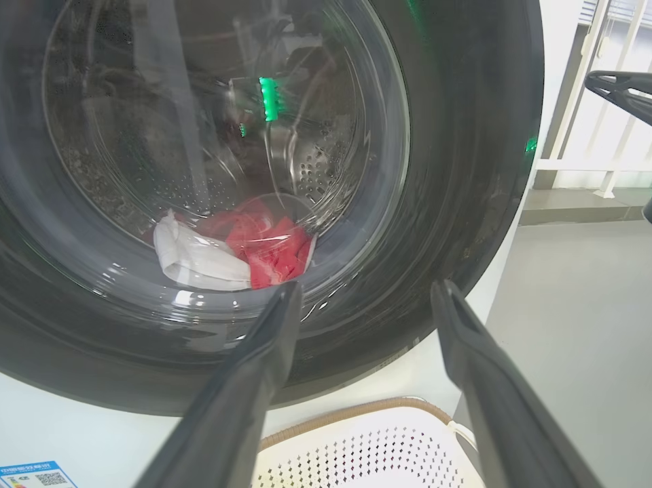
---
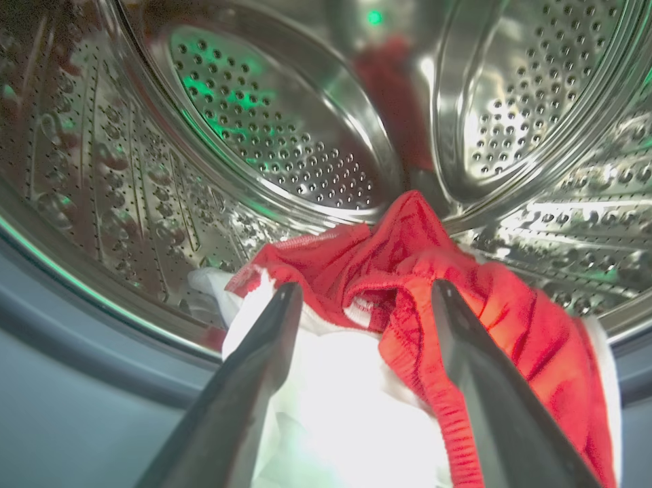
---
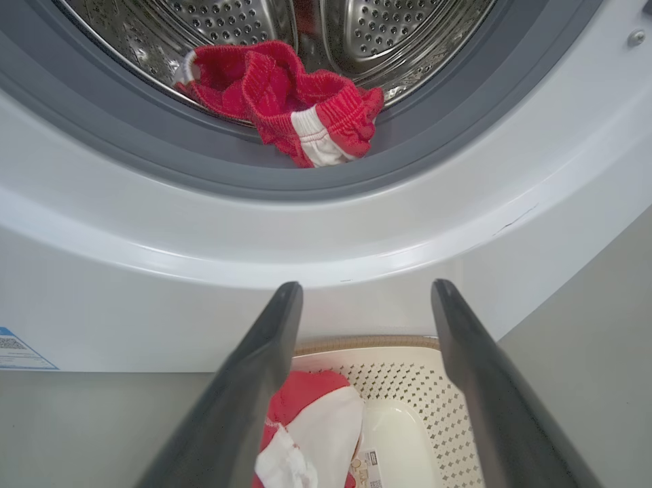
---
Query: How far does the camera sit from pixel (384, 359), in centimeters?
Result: Approx. 37.5 centimetres.
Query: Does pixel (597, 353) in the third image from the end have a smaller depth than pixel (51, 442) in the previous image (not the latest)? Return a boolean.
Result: False
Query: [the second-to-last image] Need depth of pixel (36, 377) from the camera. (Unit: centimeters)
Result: Approx. 13.4 centimetres.
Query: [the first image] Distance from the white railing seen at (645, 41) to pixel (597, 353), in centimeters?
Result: Approx. 126.3 centimetres.
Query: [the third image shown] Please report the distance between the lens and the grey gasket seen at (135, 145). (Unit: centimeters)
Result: Approx. 20.1 centimetres.
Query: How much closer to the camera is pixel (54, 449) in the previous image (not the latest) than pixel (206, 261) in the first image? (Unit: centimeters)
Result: 24.1 centimetres.
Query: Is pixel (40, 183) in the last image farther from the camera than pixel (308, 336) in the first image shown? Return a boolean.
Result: False
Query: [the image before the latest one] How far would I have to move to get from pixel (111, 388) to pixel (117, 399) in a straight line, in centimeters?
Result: Approx. 0.5 centimetres.
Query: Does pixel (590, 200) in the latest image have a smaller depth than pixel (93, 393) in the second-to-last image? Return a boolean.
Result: False
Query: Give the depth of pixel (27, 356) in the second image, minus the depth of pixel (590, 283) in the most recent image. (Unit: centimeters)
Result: -47.9 centimetres.
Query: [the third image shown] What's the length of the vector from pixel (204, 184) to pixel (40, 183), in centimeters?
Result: Approx. 9.5 centimetres.
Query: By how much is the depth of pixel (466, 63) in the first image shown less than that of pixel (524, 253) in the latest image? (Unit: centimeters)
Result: 4.9 centimetres.
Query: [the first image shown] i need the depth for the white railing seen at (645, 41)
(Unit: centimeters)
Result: Approx. 107.5 centimetres.
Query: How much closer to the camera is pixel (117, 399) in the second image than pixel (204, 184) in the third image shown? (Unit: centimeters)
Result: 7.6 centimetres.
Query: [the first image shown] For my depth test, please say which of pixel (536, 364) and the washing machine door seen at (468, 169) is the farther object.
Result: Pixel (536, 364).
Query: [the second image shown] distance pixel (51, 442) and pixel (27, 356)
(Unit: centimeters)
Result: Approx. 3.3 centimetres.
